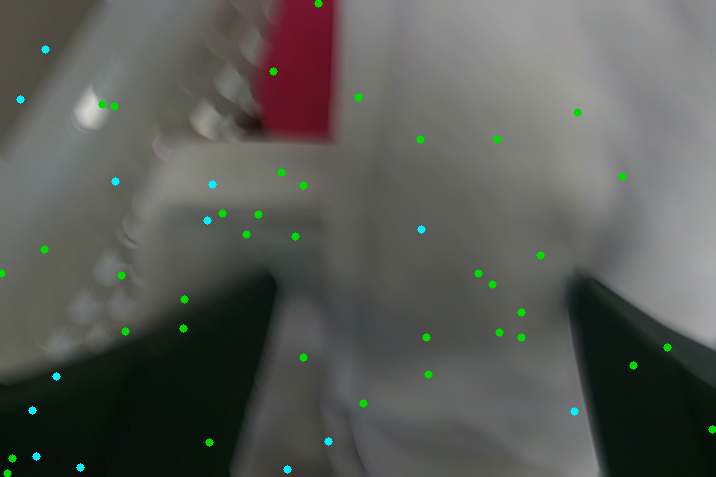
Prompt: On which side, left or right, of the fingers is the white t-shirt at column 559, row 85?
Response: Right.

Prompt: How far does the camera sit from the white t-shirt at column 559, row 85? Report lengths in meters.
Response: 0.122 m.

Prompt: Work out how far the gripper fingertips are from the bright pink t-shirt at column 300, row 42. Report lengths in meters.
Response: 0.066 m.

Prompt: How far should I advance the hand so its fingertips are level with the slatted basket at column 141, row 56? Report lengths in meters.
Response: 0.009 m.

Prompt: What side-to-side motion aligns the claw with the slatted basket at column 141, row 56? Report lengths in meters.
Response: Left: 0.052 m.

